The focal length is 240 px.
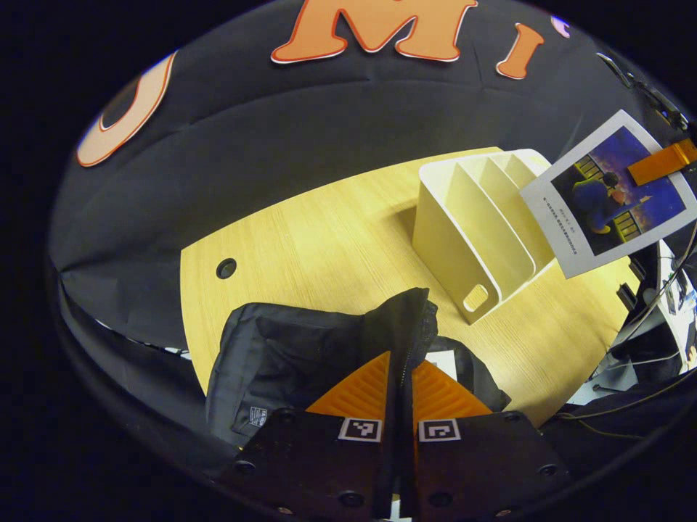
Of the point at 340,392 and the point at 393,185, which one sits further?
the point at 393,185

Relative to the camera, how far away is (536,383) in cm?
26.7

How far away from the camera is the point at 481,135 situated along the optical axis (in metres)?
0.567

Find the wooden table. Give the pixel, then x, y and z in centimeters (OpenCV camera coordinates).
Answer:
[322,232], at (-5.9, -7.3, 51.8)

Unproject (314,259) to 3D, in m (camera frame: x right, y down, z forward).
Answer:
(-0.071, -0.003, 0.480)

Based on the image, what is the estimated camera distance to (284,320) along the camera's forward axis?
356mm

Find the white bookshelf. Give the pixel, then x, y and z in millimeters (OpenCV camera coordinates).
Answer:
[471,221], at (210, -80, 355)

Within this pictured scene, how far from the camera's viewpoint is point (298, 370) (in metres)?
0.314

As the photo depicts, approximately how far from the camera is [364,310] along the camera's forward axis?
0.405 m

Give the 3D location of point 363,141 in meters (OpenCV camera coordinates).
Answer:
(0.023, -0.333, 0.502)

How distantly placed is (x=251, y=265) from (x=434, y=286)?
392mm

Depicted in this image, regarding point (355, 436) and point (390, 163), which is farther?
point (390, 163)

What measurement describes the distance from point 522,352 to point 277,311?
1.484ft

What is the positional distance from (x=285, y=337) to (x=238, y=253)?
11.35 inches

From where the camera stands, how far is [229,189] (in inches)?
18.60

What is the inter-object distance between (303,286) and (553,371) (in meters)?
0.545

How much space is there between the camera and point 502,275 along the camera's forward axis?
0.327 metres

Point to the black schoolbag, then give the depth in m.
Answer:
[293, 344], 0.334 m

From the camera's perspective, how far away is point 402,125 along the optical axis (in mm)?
479

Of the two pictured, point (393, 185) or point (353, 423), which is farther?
point (393, 185)
